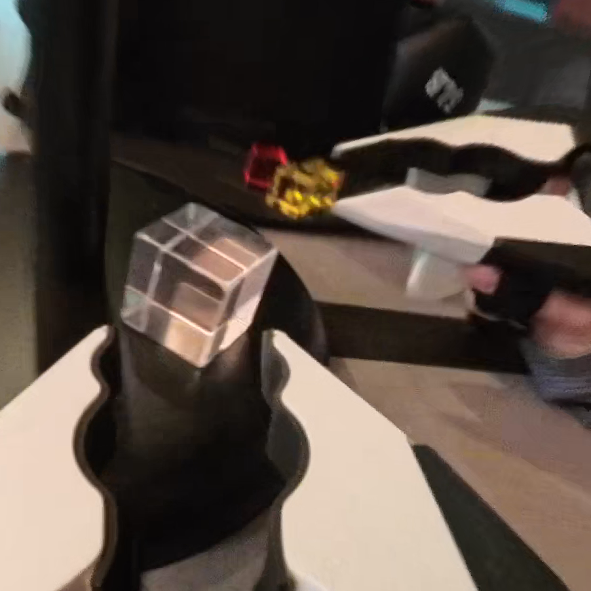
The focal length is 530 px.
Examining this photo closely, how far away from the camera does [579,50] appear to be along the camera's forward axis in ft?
4.011

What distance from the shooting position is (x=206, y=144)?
17.50 inches

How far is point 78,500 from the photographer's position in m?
0.073

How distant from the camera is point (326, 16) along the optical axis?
0.416m

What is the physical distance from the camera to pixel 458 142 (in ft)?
0.862

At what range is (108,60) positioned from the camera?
170mm

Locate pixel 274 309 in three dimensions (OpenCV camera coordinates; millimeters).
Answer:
(-11, 8, 240)

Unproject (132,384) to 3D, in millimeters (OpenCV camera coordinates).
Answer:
(-58, 31, 174)

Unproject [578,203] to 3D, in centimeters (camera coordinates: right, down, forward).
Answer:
(12.1, -3.6, 27.4)

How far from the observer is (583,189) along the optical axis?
0.272m

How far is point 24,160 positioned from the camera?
0.898ft

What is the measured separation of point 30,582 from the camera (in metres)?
0.059
